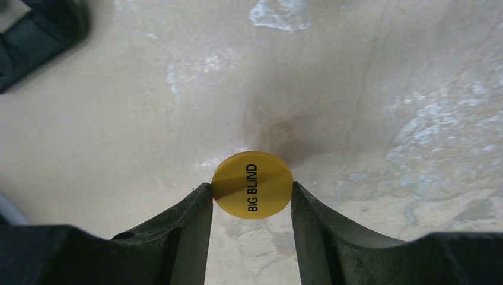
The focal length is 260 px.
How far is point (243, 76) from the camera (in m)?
0.156
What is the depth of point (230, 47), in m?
0.150
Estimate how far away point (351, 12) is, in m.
0.128
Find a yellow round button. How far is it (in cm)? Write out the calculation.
Pixel: (252, 181)
Edge pixels: (212, 184), (292, 184)
Size in pixels = 292 - 212 = 80 px
Physical size ≈ 4.5 cm
Depth = focal length · physical size / size in pixels = 260 · 4.5 / 80 = 14.6 cm
